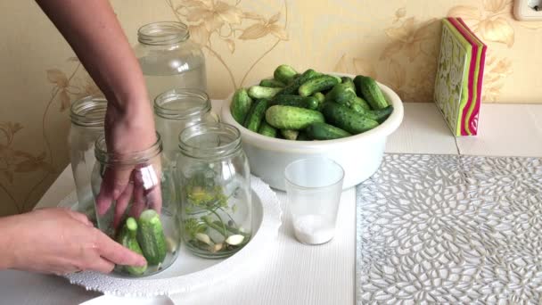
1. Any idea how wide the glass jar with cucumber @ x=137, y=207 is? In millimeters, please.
119 mm
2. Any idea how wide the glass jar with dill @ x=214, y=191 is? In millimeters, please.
106 mm
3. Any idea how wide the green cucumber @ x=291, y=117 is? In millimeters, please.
36 mm
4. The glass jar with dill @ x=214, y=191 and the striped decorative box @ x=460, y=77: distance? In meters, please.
0.515 m
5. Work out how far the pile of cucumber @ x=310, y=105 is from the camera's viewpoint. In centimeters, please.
143.8 cm
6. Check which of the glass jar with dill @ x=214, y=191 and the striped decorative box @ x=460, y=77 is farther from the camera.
The striped decorative box
